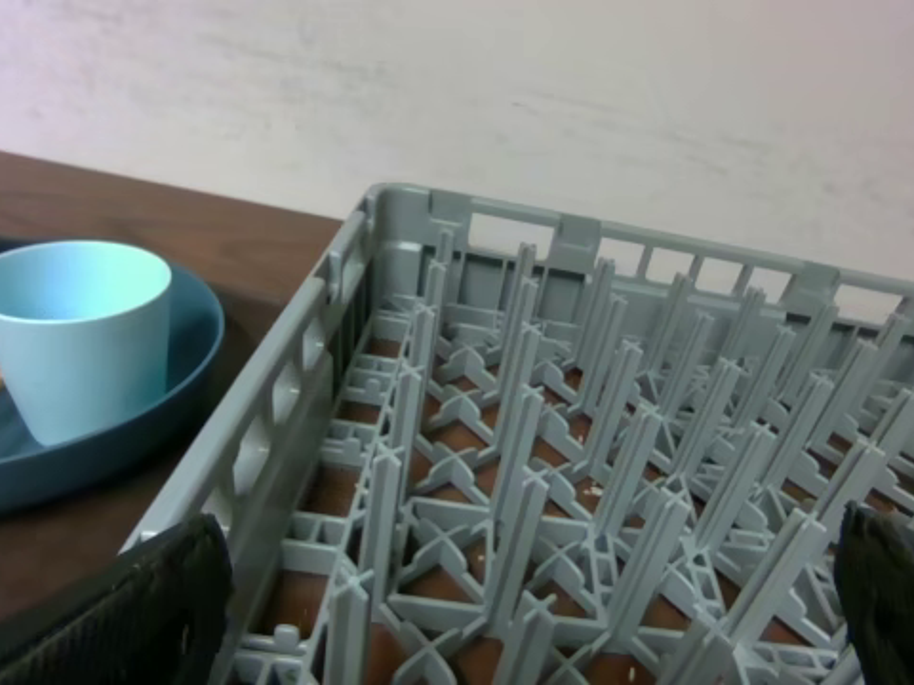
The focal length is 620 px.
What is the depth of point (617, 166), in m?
0.57
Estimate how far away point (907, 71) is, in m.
0.52
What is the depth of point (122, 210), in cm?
53.0
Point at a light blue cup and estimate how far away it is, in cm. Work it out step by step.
Pixel: (63, 297)
Opposite edges: (47, 243), (129, 415)
Apparent span = sqrt((129 - 47)**2 + (415 - 243)**2) = 191 px
Real span ~ 8.9 cm
Depth = focal length * real span / apparent span = 620 * 8.9 / 191 = 28.9 cm
